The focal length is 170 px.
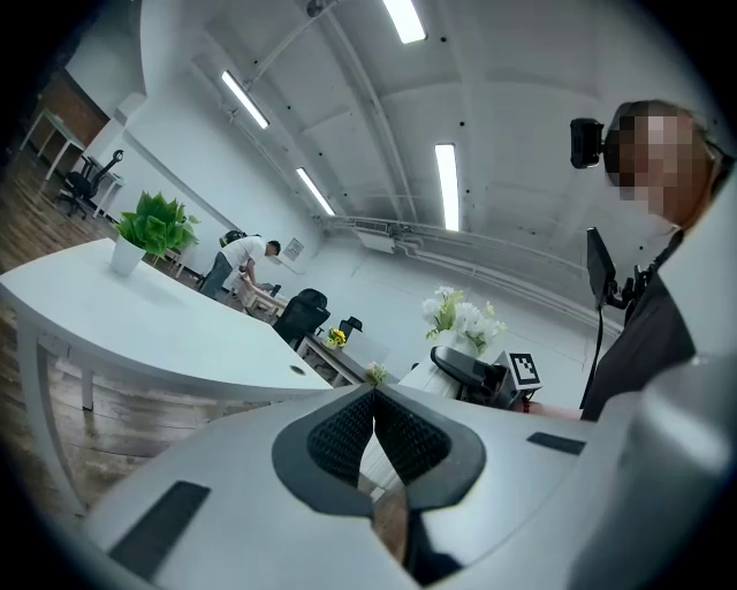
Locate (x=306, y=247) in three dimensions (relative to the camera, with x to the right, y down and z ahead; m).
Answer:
(-1.937, -1.547, 5.001)

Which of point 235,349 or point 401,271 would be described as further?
point 401,271

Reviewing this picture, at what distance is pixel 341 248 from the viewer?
486.4cm

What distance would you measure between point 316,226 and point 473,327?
18.288 ft

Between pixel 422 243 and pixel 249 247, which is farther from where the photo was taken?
pixel 422 243

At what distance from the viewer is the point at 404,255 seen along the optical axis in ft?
12.830

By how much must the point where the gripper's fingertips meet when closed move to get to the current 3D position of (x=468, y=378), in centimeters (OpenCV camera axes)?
(12.8, 5.9, 10.0)

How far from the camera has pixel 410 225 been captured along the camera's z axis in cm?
290.5

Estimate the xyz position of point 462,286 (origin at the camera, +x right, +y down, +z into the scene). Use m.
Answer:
(1.766, -0.220, 3.099)

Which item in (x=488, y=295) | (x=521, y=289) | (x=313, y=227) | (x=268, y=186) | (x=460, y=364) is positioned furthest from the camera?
(x=313, y=227)

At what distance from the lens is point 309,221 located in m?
4.779

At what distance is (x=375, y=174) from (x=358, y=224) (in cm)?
114.2

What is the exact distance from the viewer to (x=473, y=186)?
218.7 cm

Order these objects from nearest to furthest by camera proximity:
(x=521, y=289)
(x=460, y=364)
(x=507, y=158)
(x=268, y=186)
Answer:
(x=460, y=364) → (x=507, y=158) → (x=521, y=289) → (x=268, y=186)

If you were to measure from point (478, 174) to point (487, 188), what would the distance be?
264 mm

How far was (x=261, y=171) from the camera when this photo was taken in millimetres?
3249

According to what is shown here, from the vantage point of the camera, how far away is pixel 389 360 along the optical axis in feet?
10.013

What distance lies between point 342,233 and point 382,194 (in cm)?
207.1

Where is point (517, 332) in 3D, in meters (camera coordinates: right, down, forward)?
(2.508, 0.592, 2.406)

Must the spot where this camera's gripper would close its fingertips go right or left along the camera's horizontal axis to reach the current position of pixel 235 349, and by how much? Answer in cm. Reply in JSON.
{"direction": "left", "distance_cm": 43.3}

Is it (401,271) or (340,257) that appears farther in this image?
(340,257)

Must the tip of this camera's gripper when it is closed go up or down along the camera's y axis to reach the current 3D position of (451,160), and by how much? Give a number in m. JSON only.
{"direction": "up", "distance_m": 1.438}

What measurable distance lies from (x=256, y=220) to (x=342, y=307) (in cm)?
307.0

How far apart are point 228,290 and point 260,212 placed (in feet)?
6.933

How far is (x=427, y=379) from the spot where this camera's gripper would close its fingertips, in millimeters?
146

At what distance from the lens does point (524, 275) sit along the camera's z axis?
2.607 meters

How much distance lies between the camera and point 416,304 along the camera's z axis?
3306 mm
